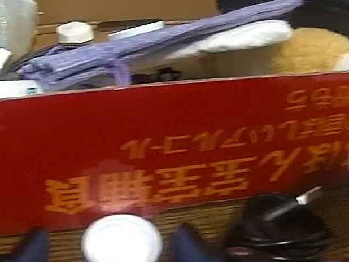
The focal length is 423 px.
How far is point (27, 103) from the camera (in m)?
0.13
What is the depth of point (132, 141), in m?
0.15
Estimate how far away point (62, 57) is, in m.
0.17
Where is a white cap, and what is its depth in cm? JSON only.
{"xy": [122, 247], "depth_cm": 15.8}
